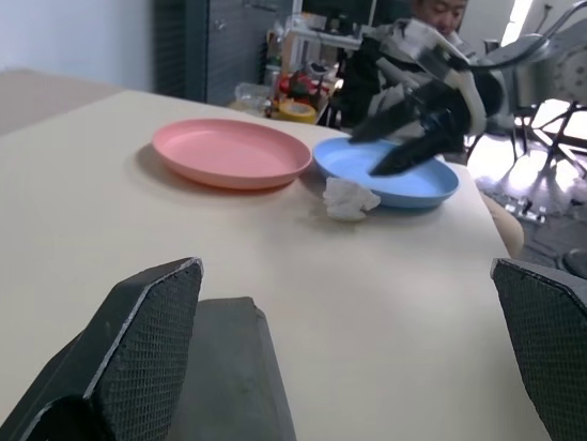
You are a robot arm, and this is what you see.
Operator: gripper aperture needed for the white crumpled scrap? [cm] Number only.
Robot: 5.6
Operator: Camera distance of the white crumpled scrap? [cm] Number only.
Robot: 44.8
